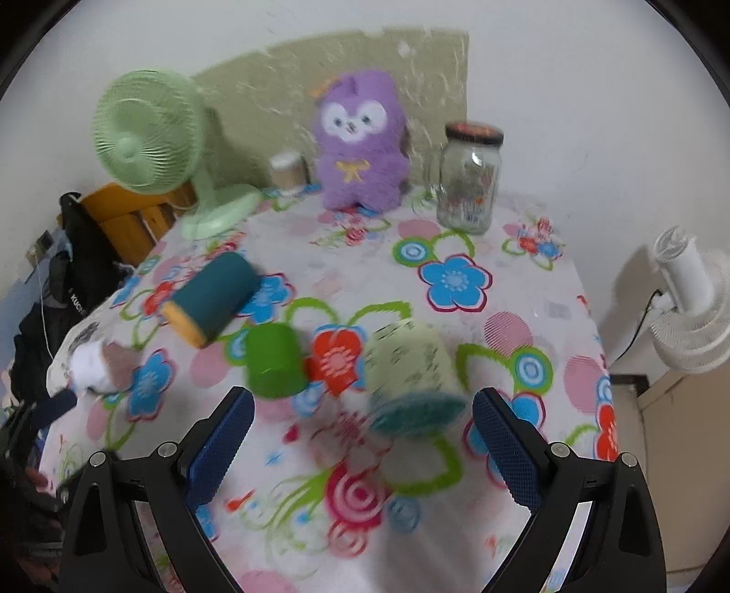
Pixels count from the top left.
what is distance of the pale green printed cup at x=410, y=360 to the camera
~0.173 m.
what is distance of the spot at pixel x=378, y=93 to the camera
~0.309 m.
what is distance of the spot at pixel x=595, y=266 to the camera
~0.469 m.
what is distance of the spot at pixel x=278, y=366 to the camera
~0.200 m.
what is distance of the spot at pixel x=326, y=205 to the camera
~0.418 m.
